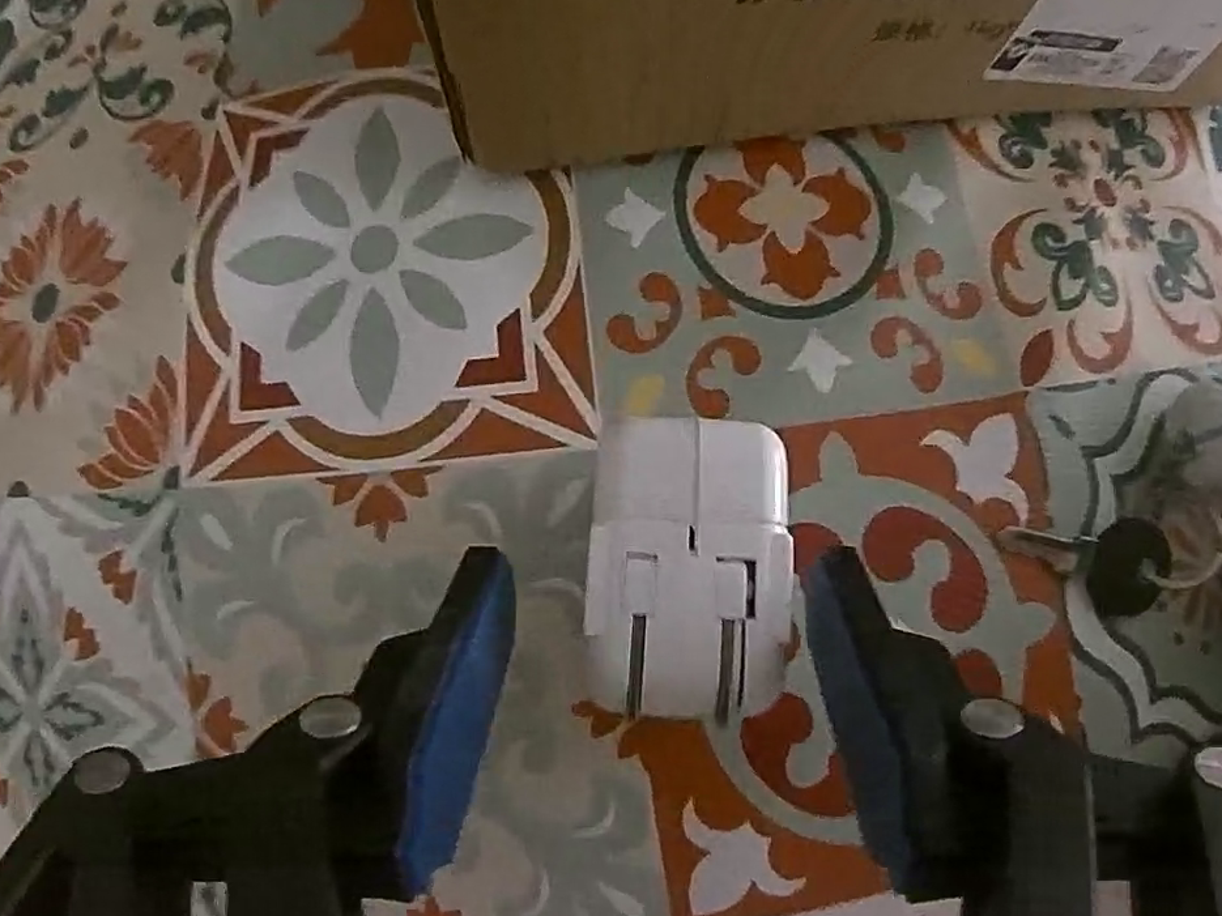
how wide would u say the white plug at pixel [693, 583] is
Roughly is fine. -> 3 cm
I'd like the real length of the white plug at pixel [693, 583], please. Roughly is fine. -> 4 cm
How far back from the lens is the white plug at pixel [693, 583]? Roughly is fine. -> 11 cm
